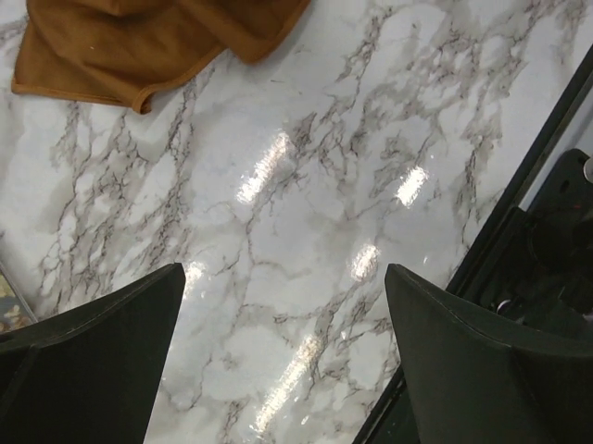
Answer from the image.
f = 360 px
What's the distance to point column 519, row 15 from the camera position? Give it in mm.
391
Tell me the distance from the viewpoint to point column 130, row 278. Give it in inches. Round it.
13
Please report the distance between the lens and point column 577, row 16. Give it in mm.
398
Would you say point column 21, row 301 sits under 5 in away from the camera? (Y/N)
N
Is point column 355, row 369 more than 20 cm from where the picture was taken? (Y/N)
Y
